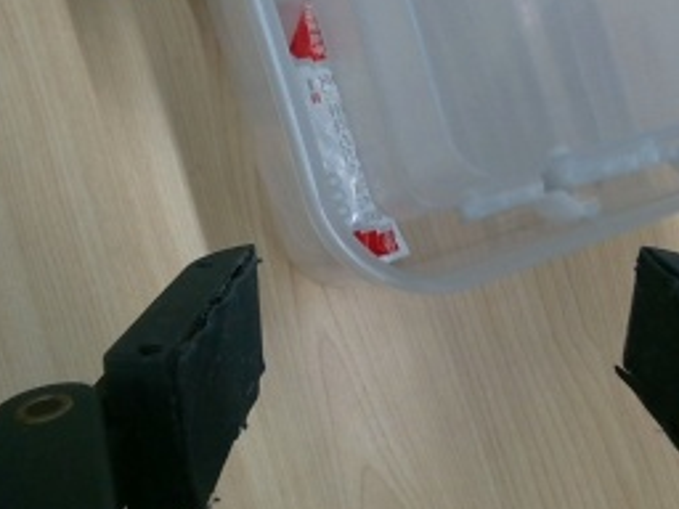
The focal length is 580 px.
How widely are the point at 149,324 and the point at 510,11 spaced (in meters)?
0.265

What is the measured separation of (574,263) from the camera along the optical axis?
28.7 cm

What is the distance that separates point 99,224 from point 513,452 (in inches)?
8.13

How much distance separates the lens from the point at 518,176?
26.9 cm

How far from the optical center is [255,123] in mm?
250

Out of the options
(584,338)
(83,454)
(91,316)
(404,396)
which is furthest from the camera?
(584,338)

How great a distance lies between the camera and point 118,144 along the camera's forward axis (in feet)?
0.771

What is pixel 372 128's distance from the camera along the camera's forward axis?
0.852ft

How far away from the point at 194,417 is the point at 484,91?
0.778 feet

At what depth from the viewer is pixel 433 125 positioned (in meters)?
0.264

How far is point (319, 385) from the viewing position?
246mm

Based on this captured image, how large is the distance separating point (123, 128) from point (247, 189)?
0.175ft

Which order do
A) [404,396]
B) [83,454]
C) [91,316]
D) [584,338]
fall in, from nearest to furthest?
[83,454], [91,316], [404,396], [584,338]

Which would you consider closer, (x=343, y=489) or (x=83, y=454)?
(x=83, y=454)

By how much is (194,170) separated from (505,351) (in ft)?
0.533

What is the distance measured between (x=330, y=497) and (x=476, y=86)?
197 mm

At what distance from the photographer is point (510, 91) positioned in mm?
274

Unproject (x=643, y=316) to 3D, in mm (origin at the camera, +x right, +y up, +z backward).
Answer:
(51, -10, -92)

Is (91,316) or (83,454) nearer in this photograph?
(83,454)

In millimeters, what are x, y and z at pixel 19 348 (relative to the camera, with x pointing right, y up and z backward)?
(-114, -34, -219)

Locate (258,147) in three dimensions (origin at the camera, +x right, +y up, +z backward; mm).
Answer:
(-34, 46, -249)

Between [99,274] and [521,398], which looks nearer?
[99,274]

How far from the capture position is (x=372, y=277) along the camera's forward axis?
6.16 inches
